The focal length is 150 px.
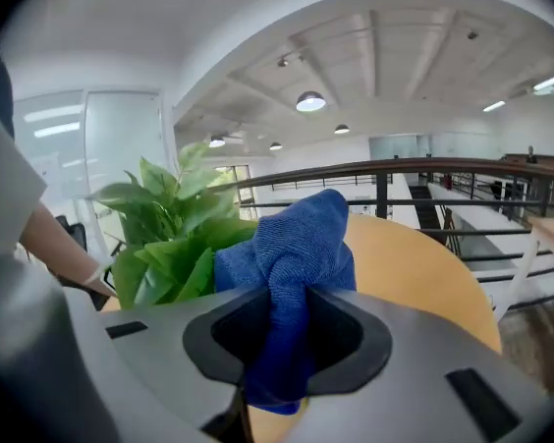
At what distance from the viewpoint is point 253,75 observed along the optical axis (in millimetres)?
2586

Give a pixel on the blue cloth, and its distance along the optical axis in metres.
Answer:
(294, 252), 0.098 metres

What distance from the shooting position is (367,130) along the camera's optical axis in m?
4.411

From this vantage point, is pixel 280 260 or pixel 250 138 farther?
pixel 250 138

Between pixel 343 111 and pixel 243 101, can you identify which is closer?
pixel 243 101

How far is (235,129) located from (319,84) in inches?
125.85

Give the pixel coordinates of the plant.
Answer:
(172, 228)

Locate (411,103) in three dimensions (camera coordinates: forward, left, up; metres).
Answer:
(3.104, -4.695, 4.137)

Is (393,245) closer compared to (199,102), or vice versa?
(393,245)

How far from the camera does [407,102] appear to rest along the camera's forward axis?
316.3 cm

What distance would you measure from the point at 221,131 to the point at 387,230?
5.729 meters

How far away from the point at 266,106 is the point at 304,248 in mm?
5386

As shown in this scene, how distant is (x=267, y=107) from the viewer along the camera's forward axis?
4065 mm

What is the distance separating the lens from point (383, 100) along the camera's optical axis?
3.560 meters

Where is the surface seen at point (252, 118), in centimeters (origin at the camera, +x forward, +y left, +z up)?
(463.0, 92.6, 368.0)

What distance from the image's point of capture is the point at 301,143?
5.895 m

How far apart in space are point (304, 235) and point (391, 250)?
1.243 ft

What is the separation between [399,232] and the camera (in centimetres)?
40.5

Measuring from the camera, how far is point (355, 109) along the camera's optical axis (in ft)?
13.877
